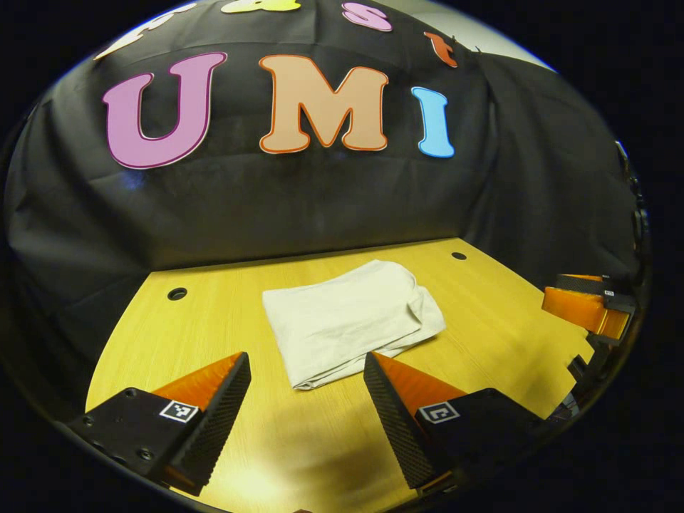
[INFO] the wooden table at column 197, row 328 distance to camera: 0.364 metres
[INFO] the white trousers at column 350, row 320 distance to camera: 0.369 metres
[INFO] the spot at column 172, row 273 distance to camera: 0.516 metres
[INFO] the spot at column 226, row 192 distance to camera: 0.430 metres
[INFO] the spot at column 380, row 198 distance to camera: 0.586 metres
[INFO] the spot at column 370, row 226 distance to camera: 0.626 metres
